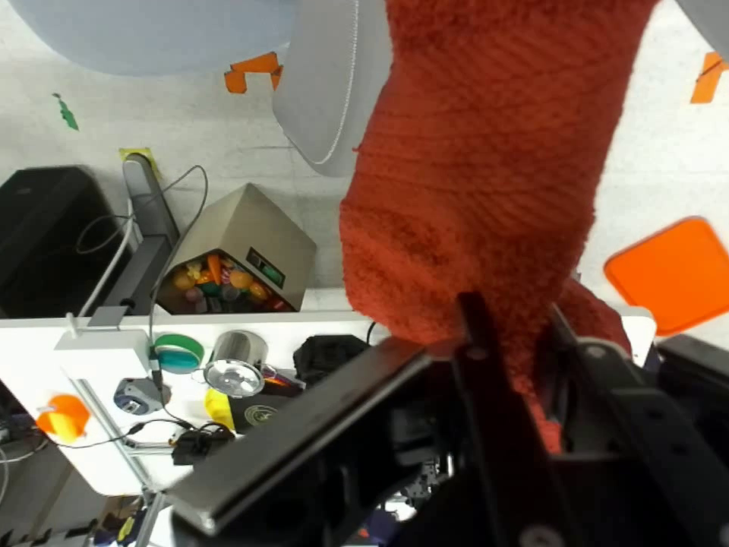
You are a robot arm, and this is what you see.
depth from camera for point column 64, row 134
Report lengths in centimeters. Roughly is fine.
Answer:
148 cm
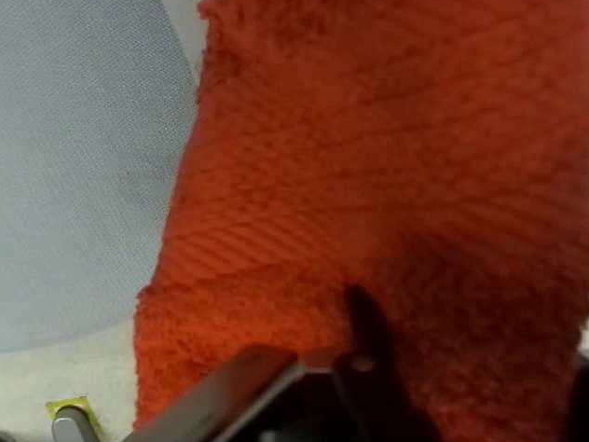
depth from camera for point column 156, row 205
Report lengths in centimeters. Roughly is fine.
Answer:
62 cm
